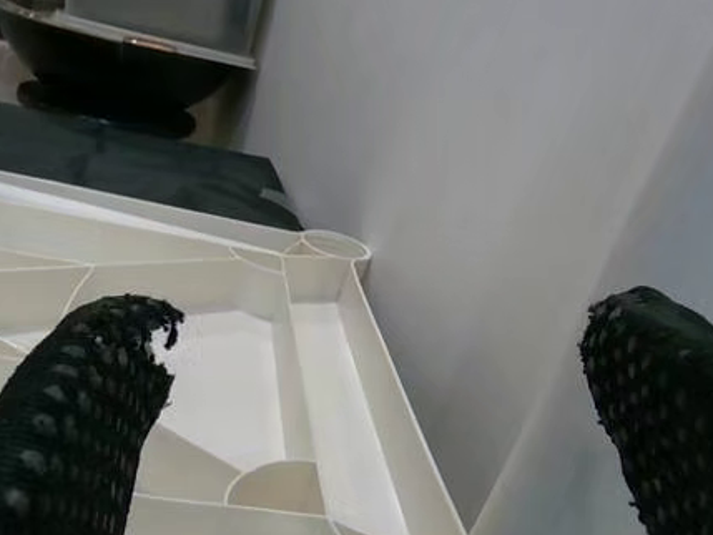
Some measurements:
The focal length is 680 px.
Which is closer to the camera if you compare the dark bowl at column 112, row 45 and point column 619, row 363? point column 619, row 363
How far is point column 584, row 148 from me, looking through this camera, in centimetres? approx. 31 cm
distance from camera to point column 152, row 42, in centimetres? approx. 85 cm
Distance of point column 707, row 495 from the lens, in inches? approx. 3 in
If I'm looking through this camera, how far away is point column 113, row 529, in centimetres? approx. 8 cm
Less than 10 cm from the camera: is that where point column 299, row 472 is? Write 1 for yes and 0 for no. 0
